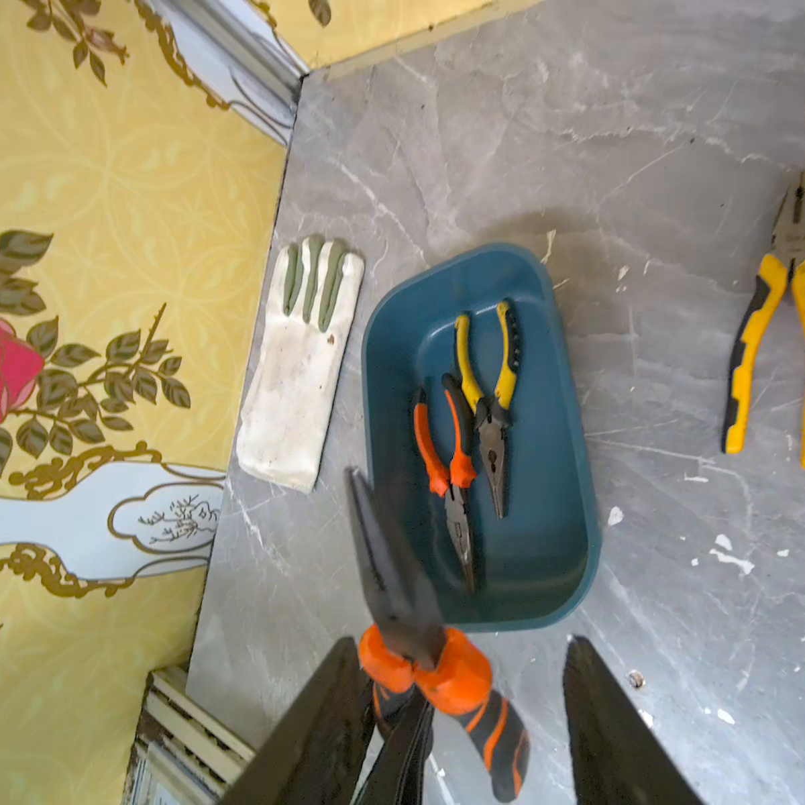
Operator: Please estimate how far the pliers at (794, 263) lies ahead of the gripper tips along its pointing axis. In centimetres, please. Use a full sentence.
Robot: Counting only the direction the gripper points, the pliers at (794, 263) is ahead of the jaw tips by 22.4 centimetres.
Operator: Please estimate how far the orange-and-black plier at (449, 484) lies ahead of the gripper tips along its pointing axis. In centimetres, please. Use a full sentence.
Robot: Counting only the direction the gripper points, the orange-and-black plier at (449, 484) is ahead of the jaw tips by 24.0 centimetres.
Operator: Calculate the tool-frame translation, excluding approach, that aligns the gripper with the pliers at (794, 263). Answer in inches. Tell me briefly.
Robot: Move 8.2 inches to the right and 1.4 inches up.
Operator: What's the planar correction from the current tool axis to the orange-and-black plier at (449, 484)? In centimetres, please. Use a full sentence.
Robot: Move the gripper 0.4 centimetres to the left and 13.1 centimetres down.
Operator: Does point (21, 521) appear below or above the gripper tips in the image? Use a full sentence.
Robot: In the image, point (21, 521) is above the gripper tips.
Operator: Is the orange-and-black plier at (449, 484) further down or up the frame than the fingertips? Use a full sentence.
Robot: The orange-and-black plier at (449, 484) is further up in the frame.
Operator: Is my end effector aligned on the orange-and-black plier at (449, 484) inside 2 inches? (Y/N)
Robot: N
